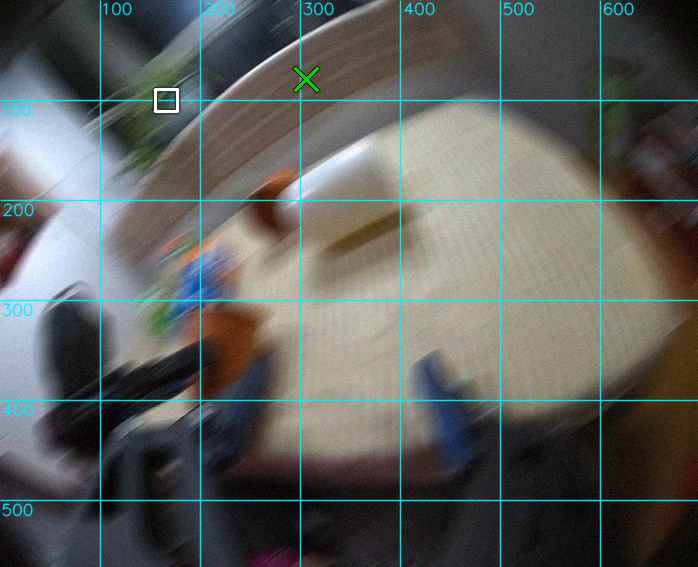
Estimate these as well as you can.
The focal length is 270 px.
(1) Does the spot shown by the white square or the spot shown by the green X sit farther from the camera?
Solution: The spot shown by the white square
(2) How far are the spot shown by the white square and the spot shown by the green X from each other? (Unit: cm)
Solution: 34.0 cm
